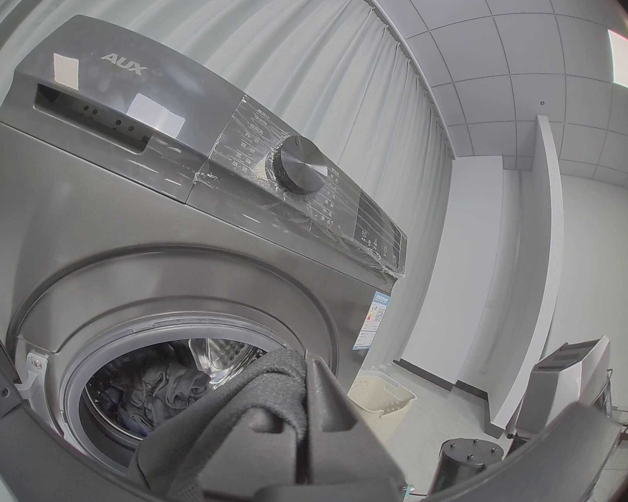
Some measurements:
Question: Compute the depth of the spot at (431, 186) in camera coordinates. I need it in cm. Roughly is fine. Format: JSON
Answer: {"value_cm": 189}

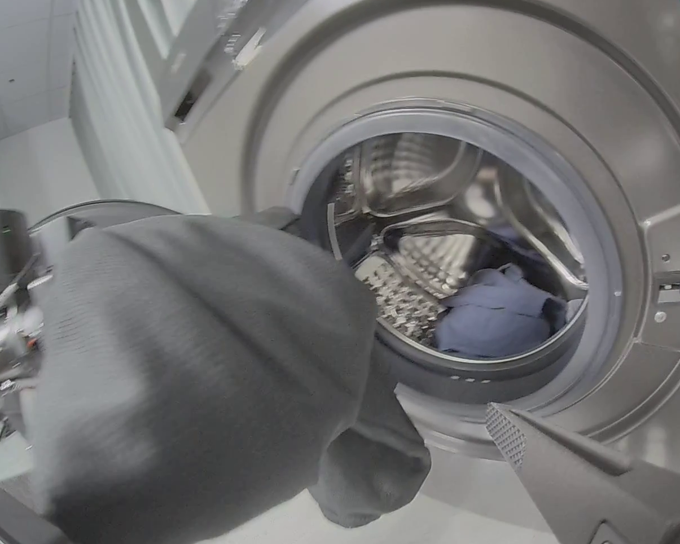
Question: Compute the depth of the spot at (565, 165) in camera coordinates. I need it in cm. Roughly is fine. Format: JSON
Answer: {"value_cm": 14}

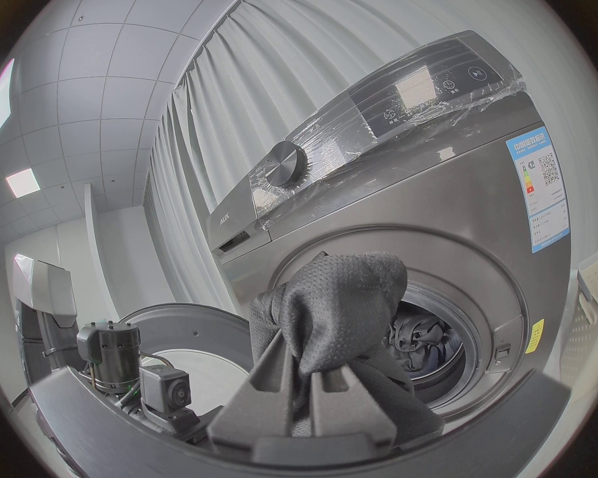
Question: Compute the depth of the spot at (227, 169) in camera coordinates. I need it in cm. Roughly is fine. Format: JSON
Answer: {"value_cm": 110}

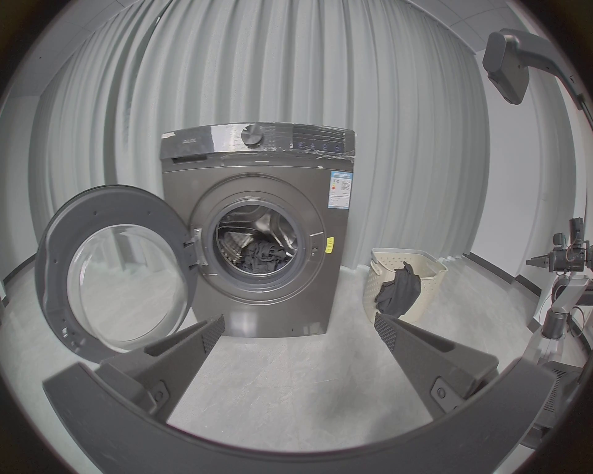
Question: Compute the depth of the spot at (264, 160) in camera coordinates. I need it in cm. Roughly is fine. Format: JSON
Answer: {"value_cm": 41}

